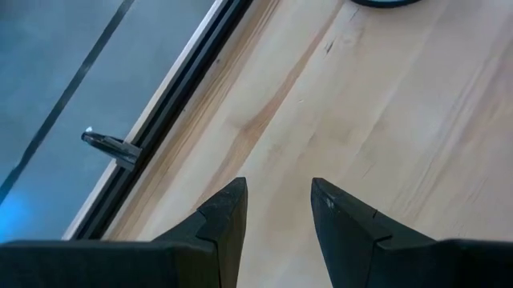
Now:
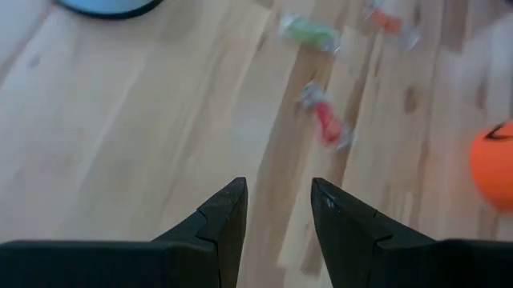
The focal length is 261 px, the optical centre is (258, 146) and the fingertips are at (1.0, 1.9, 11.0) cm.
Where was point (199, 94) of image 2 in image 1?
[484, 76]
